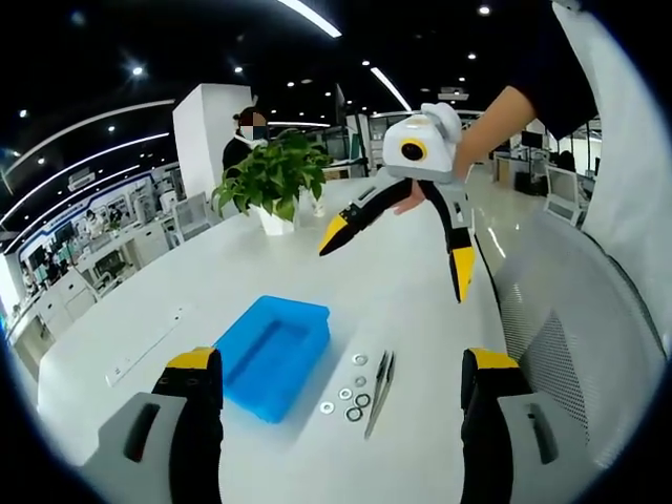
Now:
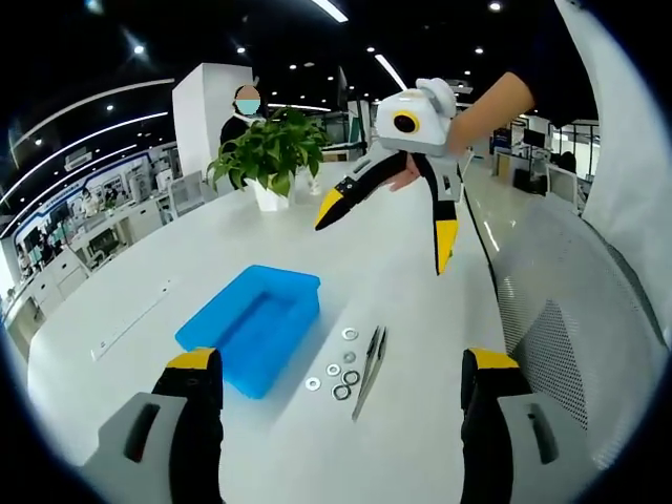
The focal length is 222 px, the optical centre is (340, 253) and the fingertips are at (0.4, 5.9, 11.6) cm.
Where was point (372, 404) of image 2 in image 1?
[383, 424]
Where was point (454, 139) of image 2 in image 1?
[460, 163]
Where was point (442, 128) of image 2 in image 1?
[449, 154]
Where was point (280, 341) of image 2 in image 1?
[295, 371]
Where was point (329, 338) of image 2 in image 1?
[340, 364]
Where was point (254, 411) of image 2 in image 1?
[273, 434]
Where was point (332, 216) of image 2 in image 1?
[336, 242]
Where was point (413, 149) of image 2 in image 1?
[420, 177]
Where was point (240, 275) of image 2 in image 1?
[252, 306]
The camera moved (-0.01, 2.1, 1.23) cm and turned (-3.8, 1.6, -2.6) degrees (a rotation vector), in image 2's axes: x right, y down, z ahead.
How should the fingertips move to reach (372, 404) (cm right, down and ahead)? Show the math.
Same point in image 1: (383, 424)
Lens distortion: too large to triangulate
Estimated depth: about 17.3 cm
Right of the camera: about 3.1 cm
Down from the camera: about 14.4 cm
From the fingertips = (right, down, depth) - fingertips = (3.1, 14.4, 17.3) - (0.4, 5.9, 11.6) = (2.7, 8.5, 5.7) cm
Would closing now pinch that exact spot? no
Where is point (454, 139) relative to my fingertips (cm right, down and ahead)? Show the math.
Same point in image 1: (460, 163)
Lens distortion: too large to triangulate
Estimated depth: about 22.0 cm
Right of the camera: about 13.9 cm
Down from the camera: about -14.0 cm
From the fingertips = (right, down, depth) - fingertips = (13.9, -14.0, 22.0) - (0.4, 5.9, 11.6) = (13.5, -19.9, 10.4) cm
Would closing now pinch that exact spot? no
